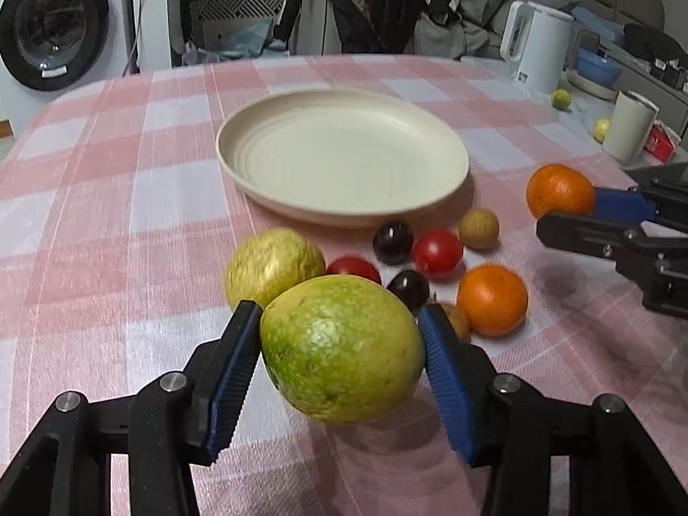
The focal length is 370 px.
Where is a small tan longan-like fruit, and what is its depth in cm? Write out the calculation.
Pixel: (479, 228)
Endpoints: (478, 208), (478, 251)
Apparent span = 251 - 208 = 43 px
Physical span ~ 2.8 cm
Depth = focal length * physical span / apparent span = 370 * 2.8 / 43 = 24.1 cm
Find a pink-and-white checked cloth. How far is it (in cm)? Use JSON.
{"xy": [109, 173], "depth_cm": 27.0}
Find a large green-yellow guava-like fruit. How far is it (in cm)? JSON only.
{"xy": [343, 349], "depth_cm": 9.0}
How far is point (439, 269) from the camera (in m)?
0.20
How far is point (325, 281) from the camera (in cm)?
10.6
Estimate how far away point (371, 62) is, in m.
0.55
